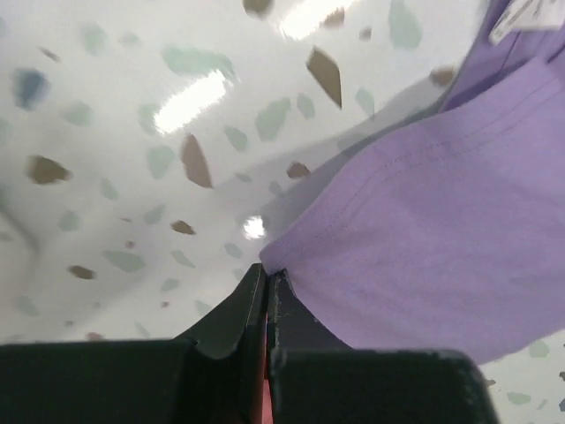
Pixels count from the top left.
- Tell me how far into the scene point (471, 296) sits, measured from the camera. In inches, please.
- Around 7.9 in.
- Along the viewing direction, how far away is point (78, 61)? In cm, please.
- Around 14.9 cm.
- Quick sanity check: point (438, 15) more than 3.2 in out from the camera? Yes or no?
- Yes.
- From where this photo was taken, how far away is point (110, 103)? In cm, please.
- Around 15.6 cm.
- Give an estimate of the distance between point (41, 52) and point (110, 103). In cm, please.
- Around 3.3 cm.
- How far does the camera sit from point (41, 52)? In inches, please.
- Around 5.8 in.
